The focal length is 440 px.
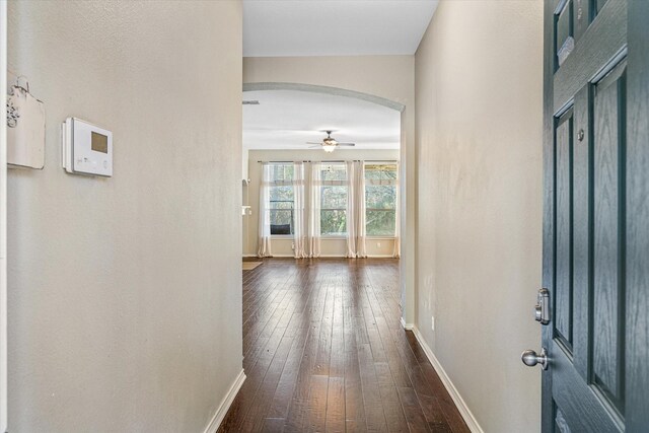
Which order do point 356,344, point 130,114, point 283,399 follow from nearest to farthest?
point 130,114 < point 283,399 < point 356,344

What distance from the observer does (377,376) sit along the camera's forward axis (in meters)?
3.28

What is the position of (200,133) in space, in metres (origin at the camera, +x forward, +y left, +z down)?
(2.20, 0.62, -0.41)

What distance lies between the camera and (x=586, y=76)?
0.93m

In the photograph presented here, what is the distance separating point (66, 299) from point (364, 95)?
3956 mm

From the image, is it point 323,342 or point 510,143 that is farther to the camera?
point 323,342

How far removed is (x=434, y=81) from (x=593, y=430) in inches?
123

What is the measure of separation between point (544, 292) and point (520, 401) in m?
0.86

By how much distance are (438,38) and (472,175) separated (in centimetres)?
143

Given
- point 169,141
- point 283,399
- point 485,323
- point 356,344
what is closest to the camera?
point 169,141

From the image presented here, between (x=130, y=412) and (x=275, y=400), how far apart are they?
1580 millimetres

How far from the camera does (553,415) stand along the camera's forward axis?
1187mm

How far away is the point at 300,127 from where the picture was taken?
27.5 feet

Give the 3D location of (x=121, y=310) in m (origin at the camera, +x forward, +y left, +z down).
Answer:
(1.36, 0.63, 0.29)

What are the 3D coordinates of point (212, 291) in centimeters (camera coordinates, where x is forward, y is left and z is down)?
(242, 61, 41)

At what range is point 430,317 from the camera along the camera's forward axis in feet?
12.3

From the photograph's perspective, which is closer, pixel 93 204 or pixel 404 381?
pixel 93 204

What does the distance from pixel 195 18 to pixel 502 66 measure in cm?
145

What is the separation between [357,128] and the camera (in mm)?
8383

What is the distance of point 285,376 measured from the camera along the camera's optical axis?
3266mm

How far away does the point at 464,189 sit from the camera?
2.69 m

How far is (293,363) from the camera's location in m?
3.55

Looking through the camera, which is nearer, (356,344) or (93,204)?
(93,204)
